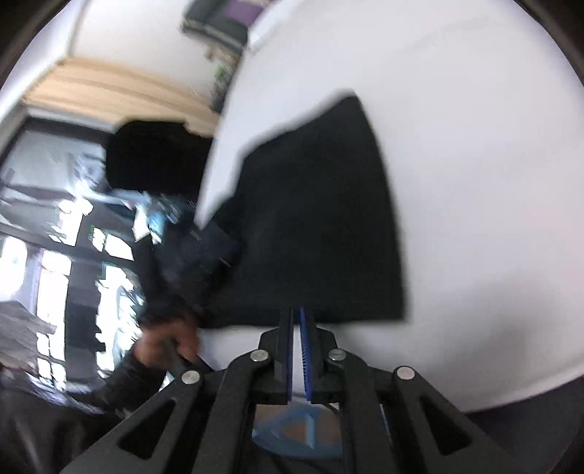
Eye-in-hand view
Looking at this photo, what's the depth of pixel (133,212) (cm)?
roughly 220.6 centimetres
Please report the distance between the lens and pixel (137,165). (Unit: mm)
roughly 1165 millimetres
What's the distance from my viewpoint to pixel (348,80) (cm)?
roughly 25.5 centimetres
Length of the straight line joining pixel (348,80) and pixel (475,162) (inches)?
roughly 9.1 inches
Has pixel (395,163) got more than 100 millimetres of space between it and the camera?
yes
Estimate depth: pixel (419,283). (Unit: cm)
roughly 14.6 centimetres
